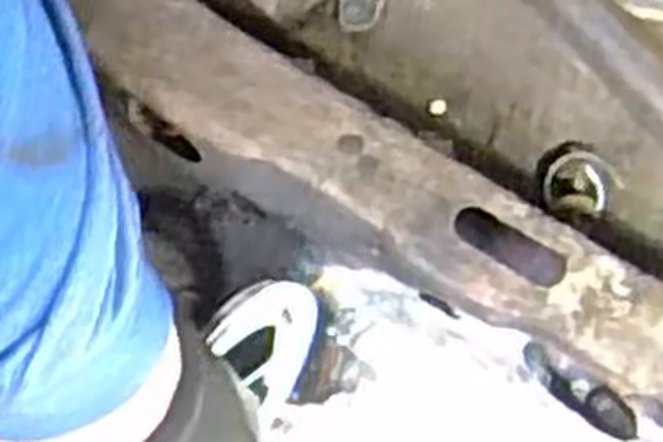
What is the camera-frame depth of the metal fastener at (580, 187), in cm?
50.0
